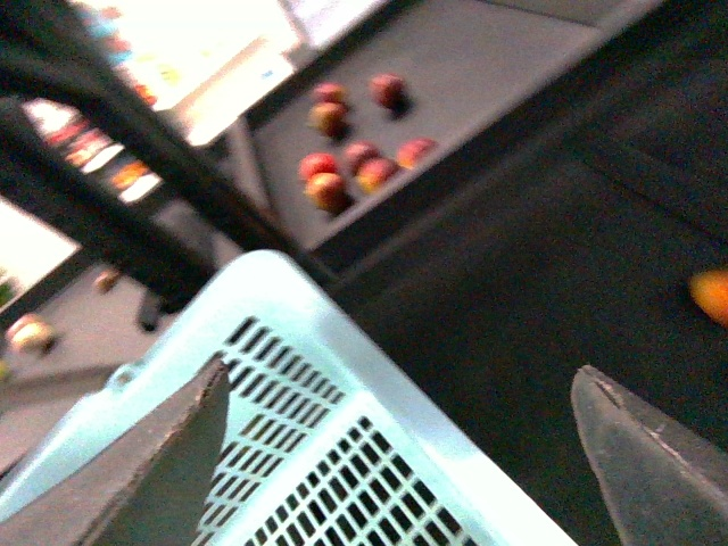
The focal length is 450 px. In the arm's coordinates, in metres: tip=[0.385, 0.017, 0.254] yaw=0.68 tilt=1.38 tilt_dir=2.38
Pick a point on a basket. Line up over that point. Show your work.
Basket: pixel (339, 455)
Spot straight below the gripper: (558, 537)
Gap right in the image ≈ -0.198 m
Gap up in the image ≈ 0.134 m
Image right, in the arm's axes = (cos(yaw), sin(yaw)) = (cos(0.68), sin(0.68)) = (0.778, 0.629)
Image up, in the arm's axes = (-sin(yaw), cos(yaw)) = (-0.629, 0.778)
Move = gap right × image right + gap up × image up = -0.198 × (0.778, 0.629) + 0.134 × (-0.629, 0.778) = (-0.238, -0.020) m
Goal = tip + move = (0.385, 0.017) + (-0.238, -0.020) = (0.147, -0.003) m
Distance to move = √((-0.238)² + (-0.020)²) = 0.239 m
Lined up before the move (within 0.02 m)? 0.239 ≥ 0.02, so no
